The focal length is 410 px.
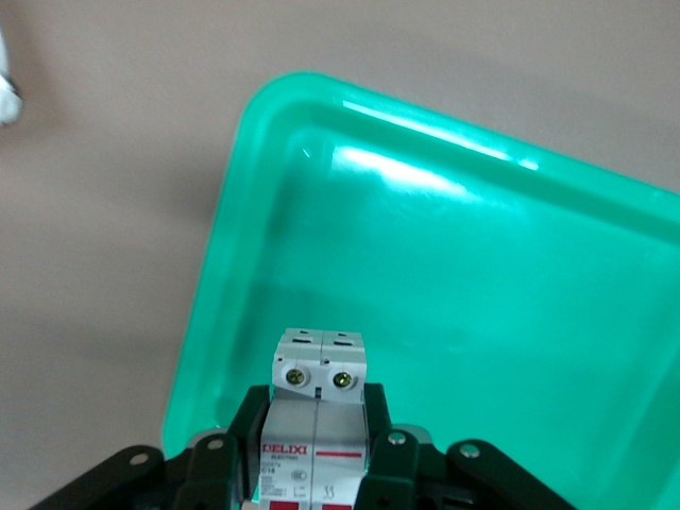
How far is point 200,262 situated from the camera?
263mm

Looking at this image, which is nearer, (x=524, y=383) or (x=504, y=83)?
(x=504, y=83)

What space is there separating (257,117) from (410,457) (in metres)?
0.18

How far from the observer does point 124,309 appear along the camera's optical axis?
10.63 inches

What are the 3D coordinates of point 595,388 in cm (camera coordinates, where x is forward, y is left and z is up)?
(27.7, -17.2, -9.0)

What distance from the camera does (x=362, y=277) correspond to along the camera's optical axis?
0.26 metres

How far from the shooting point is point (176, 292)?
0.27m

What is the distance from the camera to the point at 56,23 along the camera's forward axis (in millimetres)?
235

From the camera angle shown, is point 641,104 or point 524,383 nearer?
point 641,104

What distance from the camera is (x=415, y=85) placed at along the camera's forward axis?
0.791 ft

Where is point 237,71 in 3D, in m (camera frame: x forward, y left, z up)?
(0.240, 0.062, 0.109)

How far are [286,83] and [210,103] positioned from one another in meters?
0.06

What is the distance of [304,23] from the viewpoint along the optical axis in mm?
235

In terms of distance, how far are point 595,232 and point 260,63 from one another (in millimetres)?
229

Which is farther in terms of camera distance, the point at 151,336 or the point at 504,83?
the point at 151,336

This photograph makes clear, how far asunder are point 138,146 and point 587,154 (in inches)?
10.75

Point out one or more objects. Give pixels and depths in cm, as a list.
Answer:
- green tray (511, 276): 26.2 cm
- breaker (316, 414): 14.6 cm

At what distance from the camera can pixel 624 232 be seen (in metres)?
0.26
